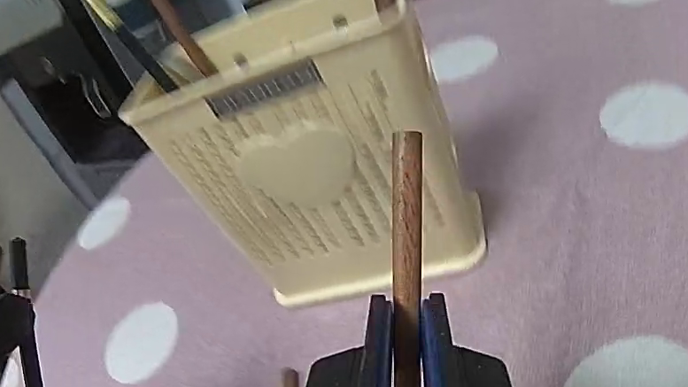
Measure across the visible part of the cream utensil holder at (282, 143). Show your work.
Actual size ≈ 16.9 cm
Edge pixels: (250, 12), (346, 296)
Size in the image = √((346 - 250)² + (296 - 12)²) = 300 px
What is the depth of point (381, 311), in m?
0.115
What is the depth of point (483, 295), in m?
0.282
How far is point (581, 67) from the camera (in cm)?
40.2
